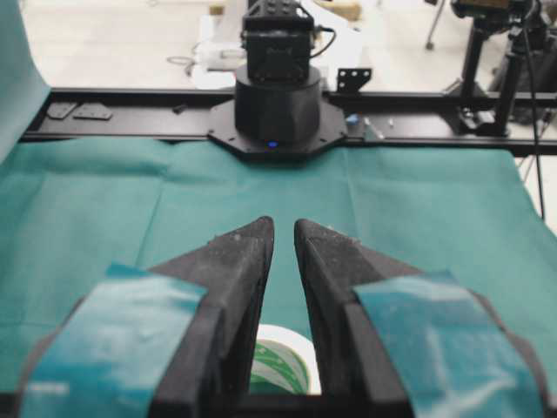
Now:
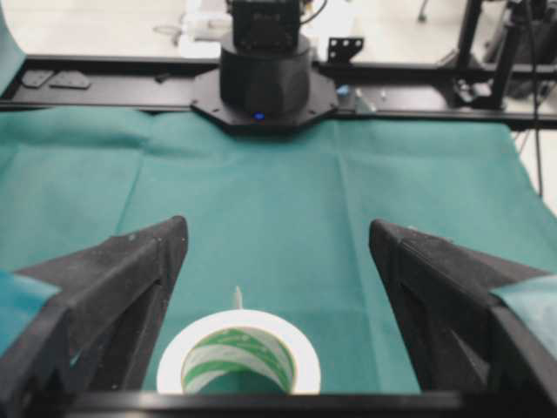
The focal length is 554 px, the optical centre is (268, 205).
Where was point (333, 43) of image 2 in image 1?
[342, 73]
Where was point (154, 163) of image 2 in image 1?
[173, 189]
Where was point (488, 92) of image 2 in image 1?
[492, 119]
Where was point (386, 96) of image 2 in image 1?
[394, 124]
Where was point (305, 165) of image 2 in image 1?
[316, 190]
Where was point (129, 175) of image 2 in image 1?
[150, 201]
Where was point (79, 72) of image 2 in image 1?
[101, 104]
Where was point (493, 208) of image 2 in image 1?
[496, 230]
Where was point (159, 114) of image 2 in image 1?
[178, 143]
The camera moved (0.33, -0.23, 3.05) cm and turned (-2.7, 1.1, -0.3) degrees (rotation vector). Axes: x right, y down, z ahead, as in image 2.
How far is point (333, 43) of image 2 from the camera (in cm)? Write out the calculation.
Match in image 1: (342, 73)
Lens distortion: small
With the camera's turn undone = (342, 73) rotated by (2.7, -1.1, 0.3) degrees = (333, 46)
Disparity in y = 46 - 43 = 3 px, too small to triangulate
Estimated depth ≈ 74.6 cm
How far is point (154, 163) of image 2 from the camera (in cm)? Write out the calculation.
Match in image 1: (173, 189)
Lens distortion: small
With the camera's turn undone = (173, 189) rotated by (2.7, -1.1, 0.3) degrees = (162, 162)
Disparity in x = 162 - 154 = 8 px, too small to triangulate
Estimated depth ≈ 59.0 cm
